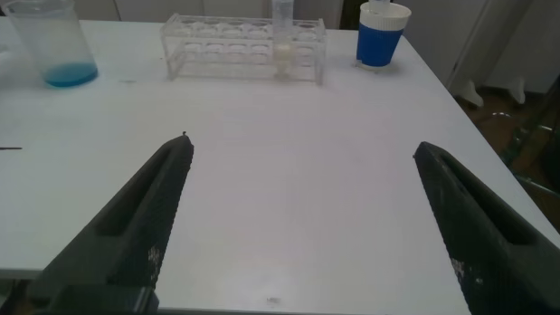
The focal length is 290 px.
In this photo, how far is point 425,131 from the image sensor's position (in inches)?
14.77

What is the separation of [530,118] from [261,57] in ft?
3.33

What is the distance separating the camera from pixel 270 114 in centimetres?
39.3

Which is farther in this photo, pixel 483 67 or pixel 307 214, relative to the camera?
pixel 483 67

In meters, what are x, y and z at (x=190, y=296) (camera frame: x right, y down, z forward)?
(-0.066, 0.103, 0.215)

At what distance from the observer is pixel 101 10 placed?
1281 mm

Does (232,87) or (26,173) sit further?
(232,87)

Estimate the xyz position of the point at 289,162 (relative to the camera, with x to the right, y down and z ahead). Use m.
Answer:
(0.010, 0.006, 0.326)

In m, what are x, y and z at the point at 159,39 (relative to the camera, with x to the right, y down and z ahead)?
(-0.233, -0.229, 0.569)

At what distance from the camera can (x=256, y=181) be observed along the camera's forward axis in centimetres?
30.4

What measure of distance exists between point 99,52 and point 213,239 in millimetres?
462

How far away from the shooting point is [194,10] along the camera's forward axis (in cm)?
129.0

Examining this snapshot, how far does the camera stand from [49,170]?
1.011 ft

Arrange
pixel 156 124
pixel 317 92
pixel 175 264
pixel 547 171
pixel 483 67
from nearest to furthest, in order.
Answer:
pixel 175 264, pixel 156 124, pixel 317 92, pixel 547 171, pixel 483 67

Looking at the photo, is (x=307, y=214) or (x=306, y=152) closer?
(x=307, y=214)

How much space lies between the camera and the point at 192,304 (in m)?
0.21

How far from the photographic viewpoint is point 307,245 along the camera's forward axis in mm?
250

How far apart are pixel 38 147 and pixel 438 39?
5.326ft

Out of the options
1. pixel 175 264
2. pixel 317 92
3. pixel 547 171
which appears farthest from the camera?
pixel 547 171

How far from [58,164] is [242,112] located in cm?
21.7

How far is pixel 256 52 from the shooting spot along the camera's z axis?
0.47 meters

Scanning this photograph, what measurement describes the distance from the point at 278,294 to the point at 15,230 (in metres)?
0.24

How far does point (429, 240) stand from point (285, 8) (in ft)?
1.12
